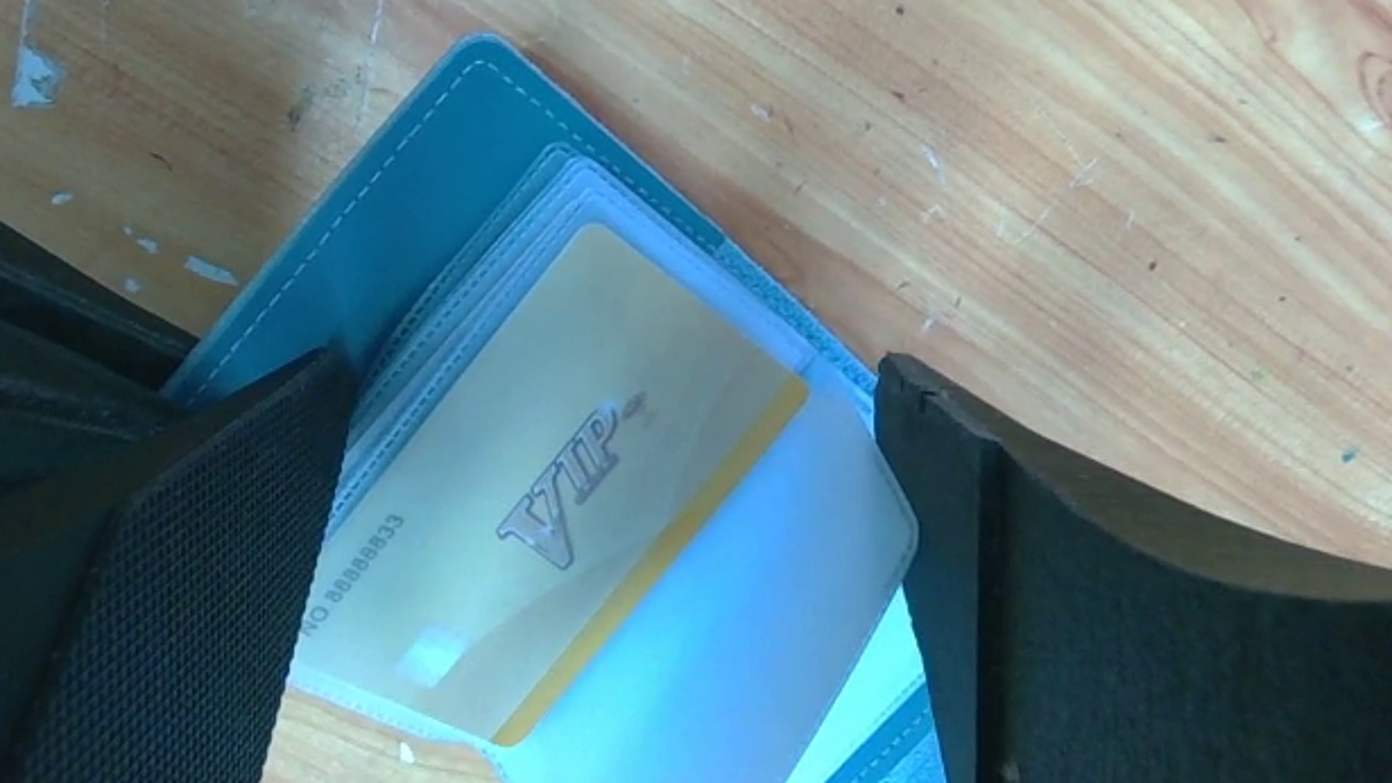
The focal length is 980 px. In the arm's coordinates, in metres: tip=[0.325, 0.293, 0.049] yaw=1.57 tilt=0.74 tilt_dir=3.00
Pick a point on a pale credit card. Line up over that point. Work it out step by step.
Pale credit card: pixel (591, 437)
Going straight down, the gripper lands at: (609, 365)
Error right in the image ≈ -0.002 m
Error up in the image ≈ -0.012 m
Image right, in the arm's axes = (cos(yaw), sin(yaw)) = (cos(1.57), sin(1.57)) = (0.001, 1.000)
Image up, in the arm's axes = (-sin(yaw), cos(yaw)) = (-1.000, 0.001)
Move = error right × image right + error up × image up = -0.002 × (0.001, 1.000) + (-0.012) × (-1.000, 0.001) = (0.012, -0.002) m
Goal = tip + move = (0.325, 0.293) + (0.012, -0.002) = (0.337, 0.291) m
Length of the move = √(0.012² + (-0.002)²) = 0.012 m
Lined up to begin with (within 0.02 m)? 0.012 < 0.02, so yes
